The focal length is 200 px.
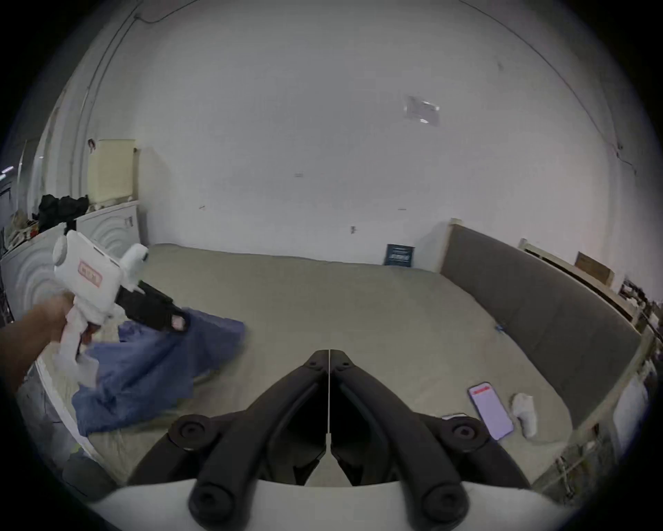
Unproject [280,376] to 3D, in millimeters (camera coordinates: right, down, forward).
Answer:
(-114, 245, 381)

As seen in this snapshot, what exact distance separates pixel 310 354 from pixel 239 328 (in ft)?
0.667

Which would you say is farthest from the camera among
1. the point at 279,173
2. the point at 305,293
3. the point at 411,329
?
the point at 279,173

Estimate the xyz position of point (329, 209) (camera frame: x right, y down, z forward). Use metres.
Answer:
(-0.009, -0.317, 1.073)

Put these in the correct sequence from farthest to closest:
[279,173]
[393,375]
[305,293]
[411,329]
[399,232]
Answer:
1. [399,232]
2. [279,173]
3. [305,293]
4. [411,329]
5. [393,375]

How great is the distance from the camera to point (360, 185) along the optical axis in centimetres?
102.4

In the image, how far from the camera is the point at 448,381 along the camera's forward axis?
1.215ft

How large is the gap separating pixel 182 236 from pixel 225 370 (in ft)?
3.915

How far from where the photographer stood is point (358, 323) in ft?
1.940

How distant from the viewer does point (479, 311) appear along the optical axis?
625mm

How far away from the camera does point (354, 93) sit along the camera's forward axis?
0.818 meters

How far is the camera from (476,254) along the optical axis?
767 millimetres

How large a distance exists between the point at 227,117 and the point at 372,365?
1412 millimetres

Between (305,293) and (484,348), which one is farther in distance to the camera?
(305,293)

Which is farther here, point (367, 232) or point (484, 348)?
point (367, 232)

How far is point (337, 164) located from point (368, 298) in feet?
2.383

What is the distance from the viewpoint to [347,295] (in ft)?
2.485

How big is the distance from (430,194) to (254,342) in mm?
1159

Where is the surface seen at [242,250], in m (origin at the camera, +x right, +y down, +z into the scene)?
(-0.558, -0.097, 1.155)

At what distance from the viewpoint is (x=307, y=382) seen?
2.96 inches

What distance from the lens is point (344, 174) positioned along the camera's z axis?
1.002 meters

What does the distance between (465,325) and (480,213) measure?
3.033 feet

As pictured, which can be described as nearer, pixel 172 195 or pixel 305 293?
pixel 305 293
